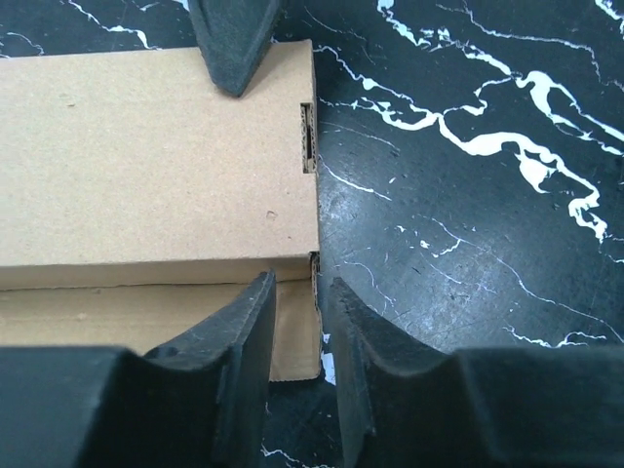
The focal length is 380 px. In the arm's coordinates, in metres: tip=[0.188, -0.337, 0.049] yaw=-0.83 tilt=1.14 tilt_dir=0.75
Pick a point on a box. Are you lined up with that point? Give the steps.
Box: pixel (157, 189)
Where the gripper would land, going straight down: (302, 291)
Error right in the image ~ -0.054 m
Error up in the image ~ 0.033 m
Image right, in the arm's axes = (cos(yaw), sin(yaw)) = (cos(-0.83), sin(-0.83)) = (0.675, -0.738)
Image up, in the arm's axes = (-sin(yaw), cos(yaw)) = (0.738, 0.675)
Move = error right * image right + error up * image up = -0.054 * (0.675, -0.738) + 0.033 * (0.738, 0.675) = (-0.012, 0.062) m
New position = tip + move = (0.188, -0.337) + (-0.012, 0.062) = (0.176, -0.275) m
Distance to move = sqrt((-0.012)**2 + 0.062**2) = 0.063 m
Lined up (within 0.02 m)? 0.063 >= 0.02, so no
